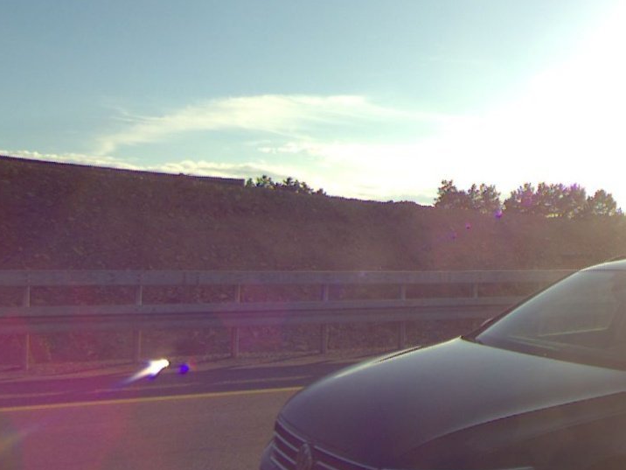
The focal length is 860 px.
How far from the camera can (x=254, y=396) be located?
8464 millimetres

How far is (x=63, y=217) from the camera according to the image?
1834 cm

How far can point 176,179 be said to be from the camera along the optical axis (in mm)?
20704

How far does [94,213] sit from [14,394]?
1051 cm

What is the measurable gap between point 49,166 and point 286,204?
5.41 meters

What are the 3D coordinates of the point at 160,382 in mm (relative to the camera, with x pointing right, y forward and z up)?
(-1585, 9296, -1496)

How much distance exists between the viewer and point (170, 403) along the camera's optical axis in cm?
798

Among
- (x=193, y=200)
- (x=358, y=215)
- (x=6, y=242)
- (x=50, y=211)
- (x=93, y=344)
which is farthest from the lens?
(x=358, y=215)

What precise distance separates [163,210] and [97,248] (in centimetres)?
222

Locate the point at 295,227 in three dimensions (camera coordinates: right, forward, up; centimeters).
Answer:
(-37, 2078, 17)

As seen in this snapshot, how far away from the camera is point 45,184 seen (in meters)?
19.2

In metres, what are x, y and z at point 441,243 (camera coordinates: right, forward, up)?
(3.32, 21.97, -0.23)

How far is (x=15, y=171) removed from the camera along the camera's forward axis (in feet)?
63.7

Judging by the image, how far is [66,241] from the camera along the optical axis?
17719 millimetres

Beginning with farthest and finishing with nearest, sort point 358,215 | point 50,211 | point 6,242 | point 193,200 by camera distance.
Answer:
point 358,215 → point 193,200 → point 50,211 → point 6,242

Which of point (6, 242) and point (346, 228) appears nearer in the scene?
point (6, 242)

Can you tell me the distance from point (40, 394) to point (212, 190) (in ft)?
40.7

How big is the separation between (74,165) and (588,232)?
14459 mm

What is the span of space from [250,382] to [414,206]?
14.4 metres

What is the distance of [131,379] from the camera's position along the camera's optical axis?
9.54m

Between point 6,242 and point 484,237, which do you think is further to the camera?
point 484,237

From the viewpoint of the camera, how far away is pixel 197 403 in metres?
8.11
